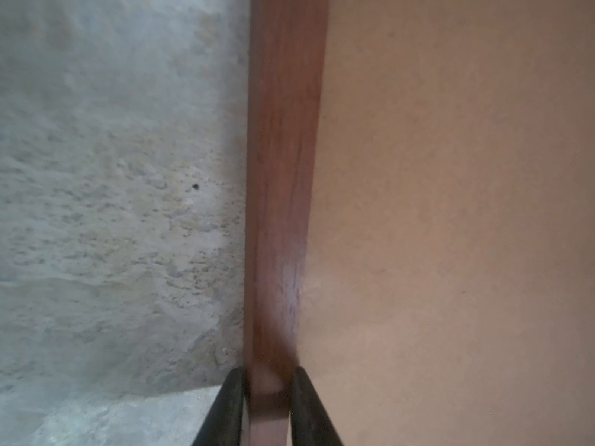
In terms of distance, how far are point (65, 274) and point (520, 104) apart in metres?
0.154

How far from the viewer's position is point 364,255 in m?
0.093

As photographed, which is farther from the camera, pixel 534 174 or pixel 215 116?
pixel 534 174

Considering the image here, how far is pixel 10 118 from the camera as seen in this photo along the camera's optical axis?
0.166 ft

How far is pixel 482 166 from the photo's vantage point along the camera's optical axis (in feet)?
0.329

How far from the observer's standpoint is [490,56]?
0.088 metres

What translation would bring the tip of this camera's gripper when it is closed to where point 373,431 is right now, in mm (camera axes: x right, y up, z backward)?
(50, -42, -35)

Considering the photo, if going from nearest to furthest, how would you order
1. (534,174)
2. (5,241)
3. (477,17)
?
(5,241)
(477,17)
(534,174)

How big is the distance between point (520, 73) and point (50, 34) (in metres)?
0.134

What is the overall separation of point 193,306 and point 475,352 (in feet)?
0.449

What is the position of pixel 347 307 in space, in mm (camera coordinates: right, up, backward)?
(18, -31, -98)

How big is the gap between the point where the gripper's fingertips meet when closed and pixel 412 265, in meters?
0.069

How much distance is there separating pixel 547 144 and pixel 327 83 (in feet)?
0.302

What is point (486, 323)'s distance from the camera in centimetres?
12.8

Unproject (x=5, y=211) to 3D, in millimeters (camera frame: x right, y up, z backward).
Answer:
(-74, 3, -54)

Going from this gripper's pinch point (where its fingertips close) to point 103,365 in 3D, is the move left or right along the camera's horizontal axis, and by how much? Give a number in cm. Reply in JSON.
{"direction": "left", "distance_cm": 5.1}

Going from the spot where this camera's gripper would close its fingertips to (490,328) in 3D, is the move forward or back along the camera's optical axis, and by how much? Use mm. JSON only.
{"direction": "forward", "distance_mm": 40}

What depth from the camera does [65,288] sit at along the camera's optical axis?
6.3 cm

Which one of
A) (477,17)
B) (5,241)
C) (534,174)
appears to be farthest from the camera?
(534,174)

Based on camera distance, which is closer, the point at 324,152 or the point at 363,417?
the point at 324,152

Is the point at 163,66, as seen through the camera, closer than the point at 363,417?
Yes

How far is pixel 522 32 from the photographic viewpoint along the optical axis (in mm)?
89

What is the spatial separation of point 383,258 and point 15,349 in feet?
0.400

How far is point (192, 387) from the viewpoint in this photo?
0.285ft

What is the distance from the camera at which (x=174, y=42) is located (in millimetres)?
59

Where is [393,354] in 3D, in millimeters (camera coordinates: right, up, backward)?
(41, -54, -113)

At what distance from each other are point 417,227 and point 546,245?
71 millimetres
